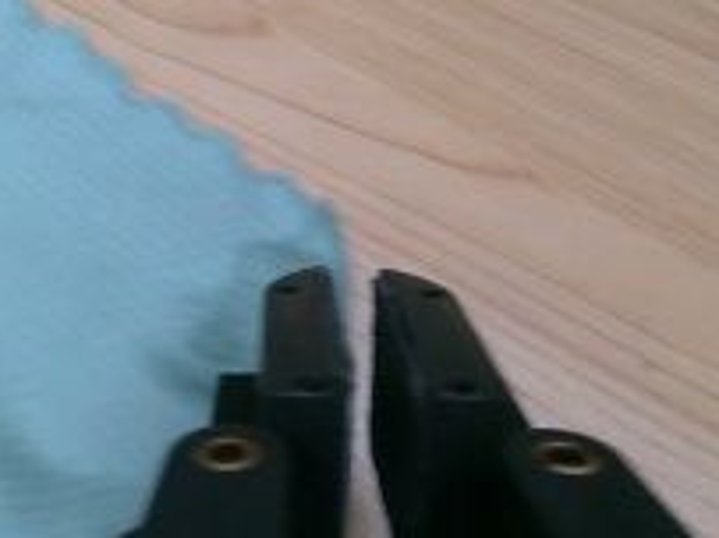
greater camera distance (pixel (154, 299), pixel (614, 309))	Pixel (614, 309).
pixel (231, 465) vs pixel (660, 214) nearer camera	Pixel (231, 465).
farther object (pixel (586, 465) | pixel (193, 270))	Pixel (193, 270).
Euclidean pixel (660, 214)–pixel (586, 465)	10 cm.
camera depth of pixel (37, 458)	10 cm.
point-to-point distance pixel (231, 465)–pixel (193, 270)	6 cm.
